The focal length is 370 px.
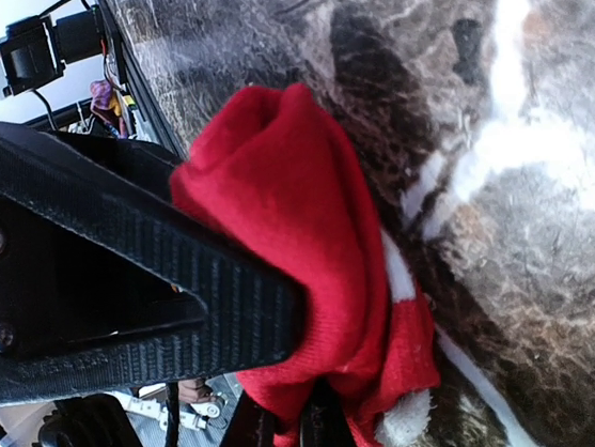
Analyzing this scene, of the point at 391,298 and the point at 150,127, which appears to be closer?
the point at 391,298

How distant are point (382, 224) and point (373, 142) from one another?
0.63 inches

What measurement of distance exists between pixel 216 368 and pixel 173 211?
0.092 feet

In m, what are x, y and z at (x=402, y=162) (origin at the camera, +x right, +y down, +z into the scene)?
(0.017, -0.010, 0.058)

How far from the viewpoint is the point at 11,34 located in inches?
11.44

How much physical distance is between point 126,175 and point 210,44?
0.171 ft

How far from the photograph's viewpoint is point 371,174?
6.7cm

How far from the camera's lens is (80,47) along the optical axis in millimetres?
357

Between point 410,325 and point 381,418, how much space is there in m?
0.03

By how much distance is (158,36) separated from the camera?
0.17m

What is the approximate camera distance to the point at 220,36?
10.2 centimetres

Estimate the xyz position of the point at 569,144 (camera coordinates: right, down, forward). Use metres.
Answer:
(0.030, -0.008, 0.032)

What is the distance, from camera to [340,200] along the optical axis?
0.198 feet

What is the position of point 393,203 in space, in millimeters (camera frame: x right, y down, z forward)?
(17, -4, 64)

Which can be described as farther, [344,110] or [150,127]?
[150,127]

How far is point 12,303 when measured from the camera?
6.1 centimetres

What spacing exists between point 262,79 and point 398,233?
0.175 feet

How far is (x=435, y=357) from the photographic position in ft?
0.22

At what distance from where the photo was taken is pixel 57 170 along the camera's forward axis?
0.176ft

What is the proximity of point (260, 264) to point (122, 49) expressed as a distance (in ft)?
1.20
